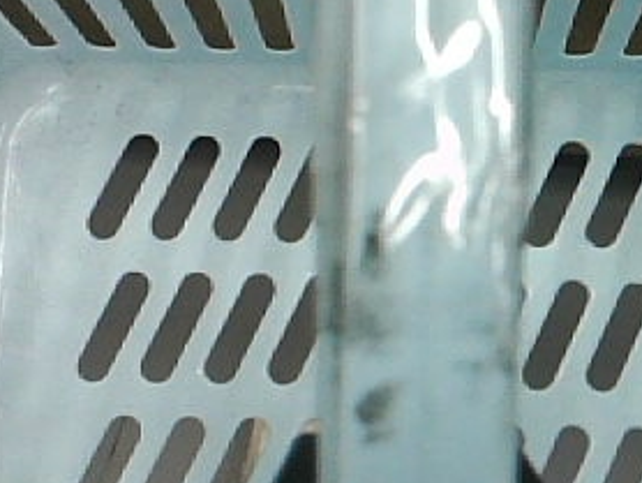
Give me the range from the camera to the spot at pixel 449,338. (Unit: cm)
That's 8.0 centimetres.
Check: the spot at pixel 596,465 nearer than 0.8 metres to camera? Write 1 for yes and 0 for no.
1
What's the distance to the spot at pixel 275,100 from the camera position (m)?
I'd say 0.342 metres.
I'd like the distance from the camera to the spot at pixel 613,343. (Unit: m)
About 0.324 metres from the camera.
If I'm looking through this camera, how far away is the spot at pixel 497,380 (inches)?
Somewhere near 3.1 inches.
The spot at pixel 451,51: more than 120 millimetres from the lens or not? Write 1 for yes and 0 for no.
0
